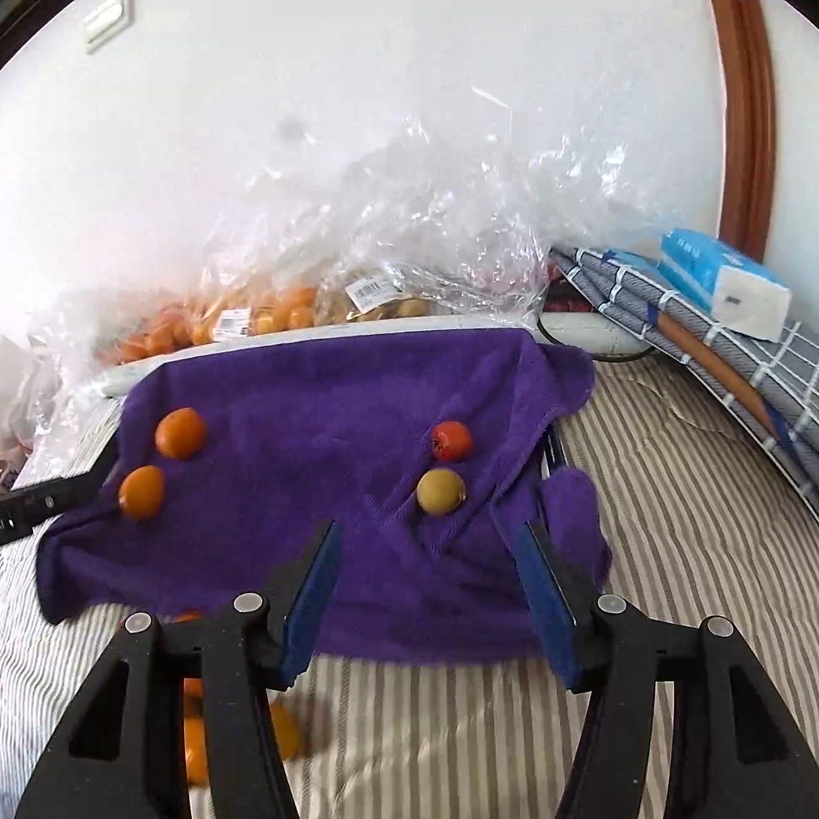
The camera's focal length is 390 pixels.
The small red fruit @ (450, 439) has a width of 0.02 m.
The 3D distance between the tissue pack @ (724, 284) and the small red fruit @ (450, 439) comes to 0.26 m.
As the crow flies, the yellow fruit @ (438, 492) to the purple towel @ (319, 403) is 0.13 m.
